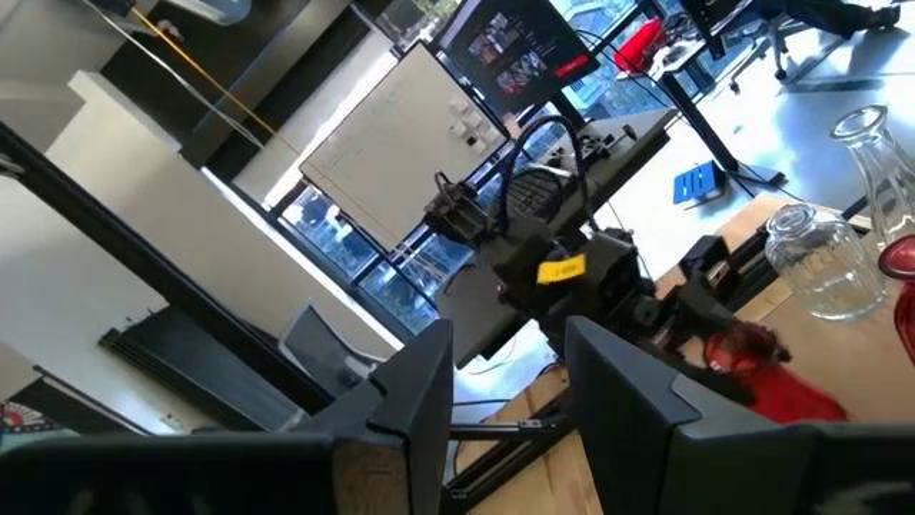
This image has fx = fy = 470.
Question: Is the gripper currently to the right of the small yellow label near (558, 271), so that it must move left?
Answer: No

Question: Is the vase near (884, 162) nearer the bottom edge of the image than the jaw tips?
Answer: No

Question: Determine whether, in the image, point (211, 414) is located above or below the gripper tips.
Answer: Below

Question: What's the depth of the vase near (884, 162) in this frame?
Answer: 358 mm

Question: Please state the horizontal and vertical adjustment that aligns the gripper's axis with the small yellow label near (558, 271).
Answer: Right: 58 mm; down: 77 mm

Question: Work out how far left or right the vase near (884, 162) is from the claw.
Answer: Right: 314 mm

